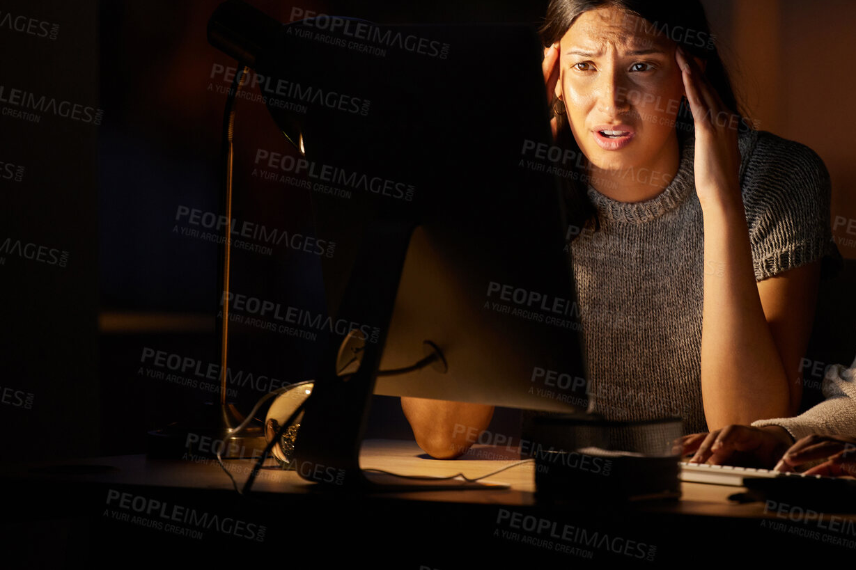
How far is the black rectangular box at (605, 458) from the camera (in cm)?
405.1
